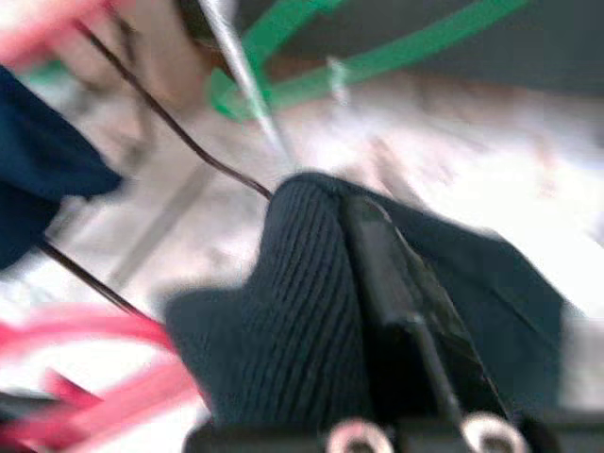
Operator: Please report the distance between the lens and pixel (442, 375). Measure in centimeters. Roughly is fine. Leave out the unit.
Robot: 7
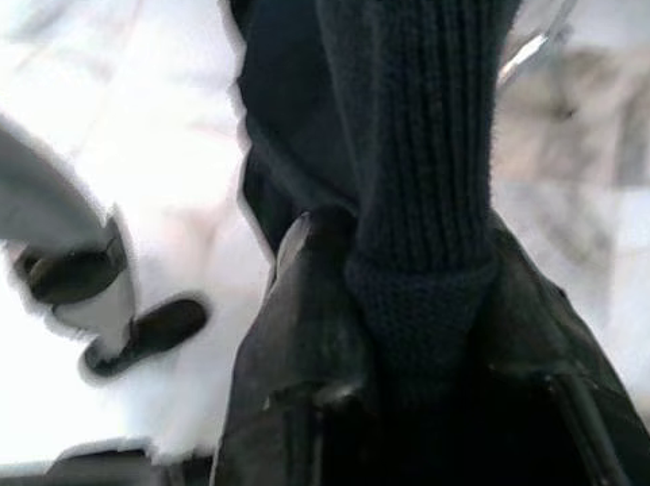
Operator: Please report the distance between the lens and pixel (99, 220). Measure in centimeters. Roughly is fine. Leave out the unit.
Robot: 49
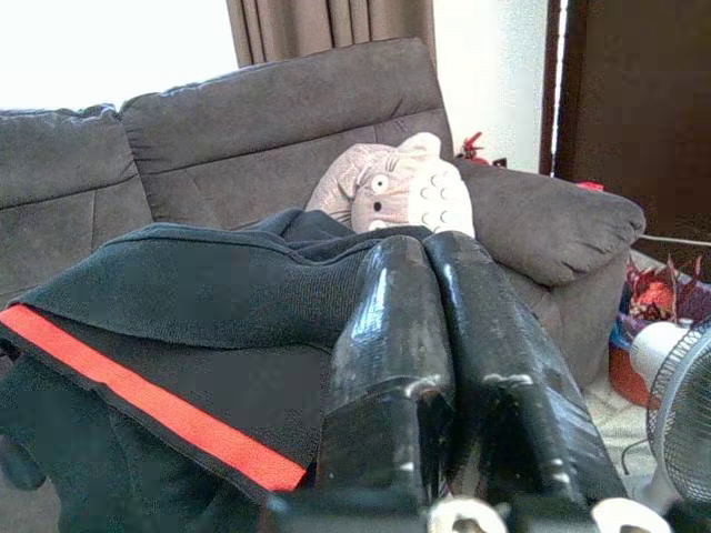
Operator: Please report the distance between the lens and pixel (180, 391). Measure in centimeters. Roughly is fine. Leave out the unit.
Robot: 14
